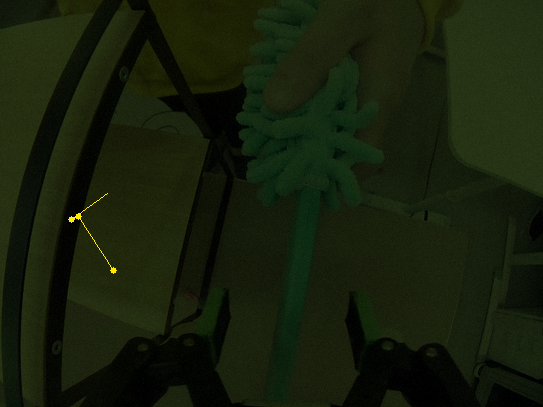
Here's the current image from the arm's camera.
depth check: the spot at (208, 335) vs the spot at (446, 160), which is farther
the spot at (446, 160)
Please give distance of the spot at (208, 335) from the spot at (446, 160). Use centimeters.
about 129cm
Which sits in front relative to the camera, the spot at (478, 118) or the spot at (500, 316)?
the spot at (478, 118)
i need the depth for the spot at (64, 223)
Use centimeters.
about 11cm
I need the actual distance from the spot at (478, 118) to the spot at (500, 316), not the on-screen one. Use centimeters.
about 115cm
